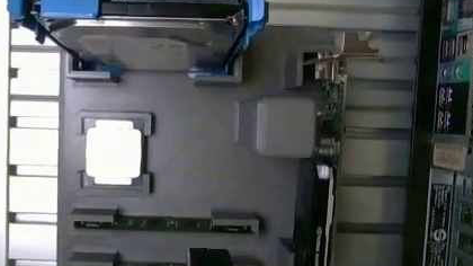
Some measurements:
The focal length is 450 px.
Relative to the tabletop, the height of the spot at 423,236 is 0.8 in.
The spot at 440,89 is 1.1 in above the tabletop.
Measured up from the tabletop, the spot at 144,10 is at 6.3 in.
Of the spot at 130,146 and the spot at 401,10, the spot at 401,10 is lower.
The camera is 14.3 in above the tabletop.
